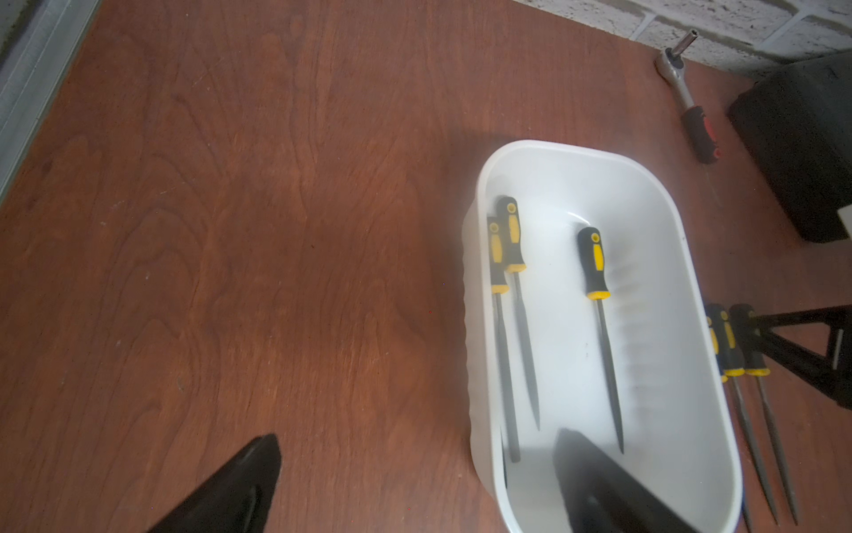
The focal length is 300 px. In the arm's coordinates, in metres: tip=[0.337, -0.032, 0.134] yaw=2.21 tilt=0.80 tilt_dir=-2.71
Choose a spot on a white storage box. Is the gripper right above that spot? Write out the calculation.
White storage box: pixel (479, 193)
Going straight down, the gripper lands at: (386, 401)
Gap right in the picture ≈ 0.056 m
Gap up in the picture ≈ 0.130 m
Picture right, in the arm's axes = (cos(yaw), sin(yaw)) = (cos(2.21), sin(2.21)) = (-0.597, 0.803)
Picture up, in the arm's axes = (-sin(yaw), cos(yaw)) = (-0.803, -0.597)
Move = gap right × picture right + gap up × picture up = 0.056 × (-0.597, 0.803) + 0.130 × (-0.803, -0.597) = (-0.138, -0.033) m
New position = tip + move = (0.337, -0.032) + (-0.138, -0.033) = (0.199, -0.065) m
Length of the move = √((-0.138)² + (-0.033)²) = 0.142 m
Lined up (within 0.02 m)? 0.142 ≥ 0.02, so no
